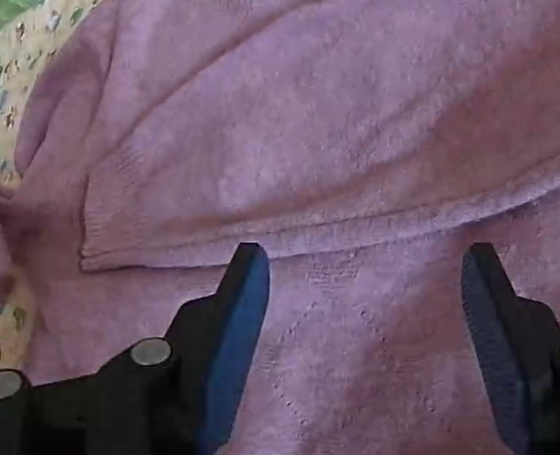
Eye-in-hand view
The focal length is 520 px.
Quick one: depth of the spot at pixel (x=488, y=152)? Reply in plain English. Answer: About 18.6cm.
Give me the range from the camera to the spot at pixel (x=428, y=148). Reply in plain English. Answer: Somewhere near 20.8cm.
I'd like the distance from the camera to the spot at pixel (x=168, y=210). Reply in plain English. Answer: Approximately 28.3cm.
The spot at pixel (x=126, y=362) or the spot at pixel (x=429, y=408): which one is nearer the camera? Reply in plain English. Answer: The spot at pixel (x=126, y=362), by the look of it.
